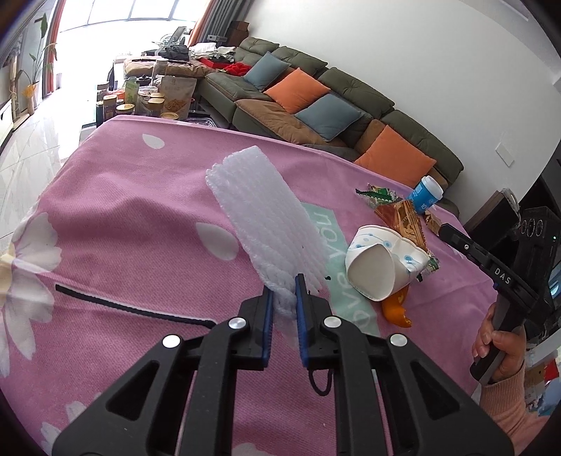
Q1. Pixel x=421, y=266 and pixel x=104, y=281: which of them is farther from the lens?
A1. pixel x=421, y=266

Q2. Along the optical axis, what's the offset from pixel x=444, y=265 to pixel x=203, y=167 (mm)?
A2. -106

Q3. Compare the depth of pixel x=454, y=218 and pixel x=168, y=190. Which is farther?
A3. pixel x=454, y=218

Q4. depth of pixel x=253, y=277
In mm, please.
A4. 149

